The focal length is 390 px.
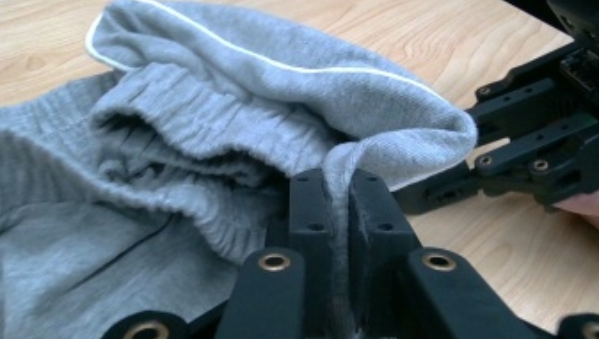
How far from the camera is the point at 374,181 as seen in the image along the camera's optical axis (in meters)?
0.110

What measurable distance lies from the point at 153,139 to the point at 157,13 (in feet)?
0.203

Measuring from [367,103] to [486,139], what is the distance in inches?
3.84

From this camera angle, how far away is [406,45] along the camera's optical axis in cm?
33.9

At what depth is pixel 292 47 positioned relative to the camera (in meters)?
0.178

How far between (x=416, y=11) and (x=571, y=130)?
0.850ft

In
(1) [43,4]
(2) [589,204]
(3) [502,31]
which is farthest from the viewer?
(3) [502,31]

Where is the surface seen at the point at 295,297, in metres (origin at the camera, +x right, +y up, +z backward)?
(-0.001, -0.021, -0.061)

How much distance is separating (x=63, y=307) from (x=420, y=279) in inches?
5.99

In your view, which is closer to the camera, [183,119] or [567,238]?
[183,119]

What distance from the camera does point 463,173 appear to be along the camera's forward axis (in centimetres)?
18.3

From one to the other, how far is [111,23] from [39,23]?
14.6cm

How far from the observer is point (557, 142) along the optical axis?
16.3cm

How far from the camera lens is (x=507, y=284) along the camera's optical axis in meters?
0.206

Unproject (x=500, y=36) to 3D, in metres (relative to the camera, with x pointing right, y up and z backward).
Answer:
(0.194, 0.129, -0.376)

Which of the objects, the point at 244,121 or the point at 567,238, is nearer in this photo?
the point at 244,121

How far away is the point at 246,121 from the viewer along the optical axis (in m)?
0.166

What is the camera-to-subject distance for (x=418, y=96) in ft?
0.461

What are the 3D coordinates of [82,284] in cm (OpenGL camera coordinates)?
(-9.4, -5.0, -16.3)

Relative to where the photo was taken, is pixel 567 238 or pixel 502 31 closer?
pixel 567 238

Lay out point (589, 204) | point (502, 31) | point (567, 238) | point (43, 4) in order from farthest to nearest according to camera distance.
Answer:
point (502, 31)
point (43, 4)
point (567, 238)
point (589, 204)

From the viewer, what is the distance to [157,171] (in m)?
0.178

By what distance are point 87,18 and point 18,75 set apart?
0.077 m
